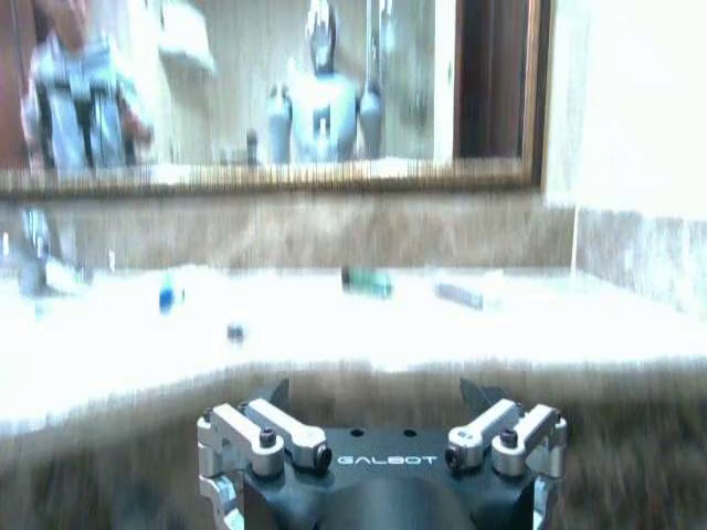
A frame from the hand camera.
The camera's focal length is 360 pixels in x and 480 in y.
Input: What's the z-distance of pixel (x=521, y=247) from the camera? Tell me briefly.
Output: Roughly 77.8 cm.
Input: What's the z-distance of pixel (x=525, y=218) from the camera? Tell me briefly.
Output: Roughly 77.0 cm.
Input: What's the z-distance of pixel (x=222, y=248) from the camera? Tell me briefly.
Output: Roughly 81.0 cm.
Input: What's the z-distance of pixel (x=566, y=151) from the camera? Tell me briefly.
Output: Roughly 75.9 cm.
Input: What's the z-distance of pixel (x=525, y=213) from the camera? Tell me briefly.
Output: Roughly 76.9 cm.
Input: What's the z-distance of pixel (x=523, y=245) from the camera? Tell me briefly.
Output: Roughly 77.7 cm.
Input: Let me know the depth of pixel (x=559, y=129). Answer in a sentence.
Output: I'd estimate 75.5 cm.
